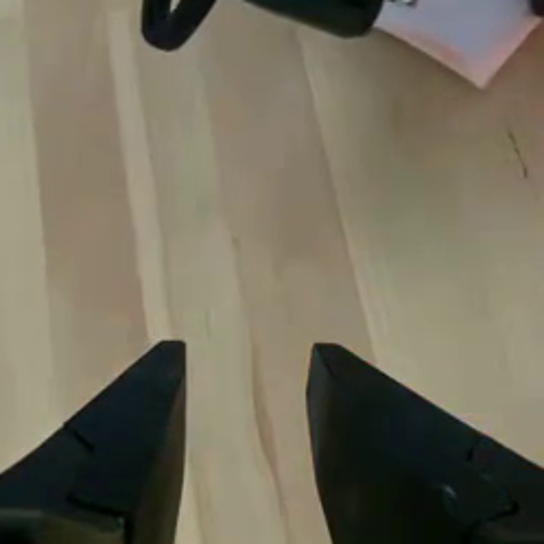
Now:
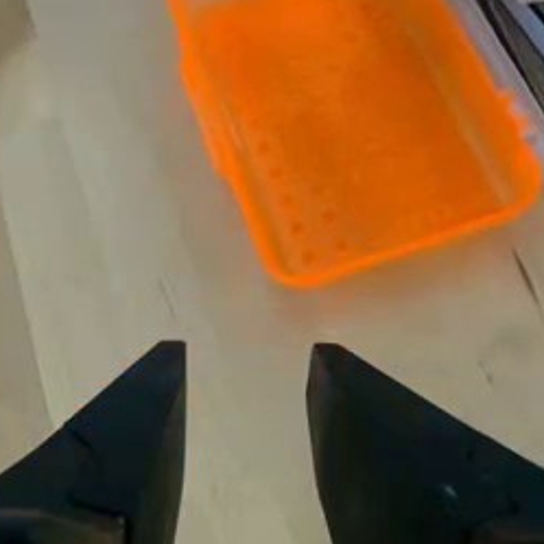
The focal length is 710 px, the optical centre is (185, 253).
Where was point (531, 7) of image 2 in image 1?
out of view
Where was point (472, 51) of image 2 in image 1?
out of view
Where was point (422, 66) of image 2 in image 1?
out of view
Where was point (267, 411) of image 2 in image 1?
out of view
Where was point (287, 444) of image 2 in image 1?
out of view
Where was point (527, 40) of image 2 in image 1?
out of view
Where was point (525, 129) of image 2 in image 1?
out of view
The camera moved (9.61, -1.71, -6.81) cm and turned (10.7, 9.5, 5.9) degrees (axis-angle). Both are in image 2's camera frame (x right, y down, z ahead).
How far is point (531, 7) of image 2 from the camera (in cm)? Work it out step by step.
Same point in image 1: out of view, so can't triangulate
Estimated depth: about 37.7 cm
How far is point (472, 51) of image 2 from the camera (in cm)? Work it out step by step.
Same point in image 1: out of view, so can't triangulate
Estimated depth: about 36.4 cm
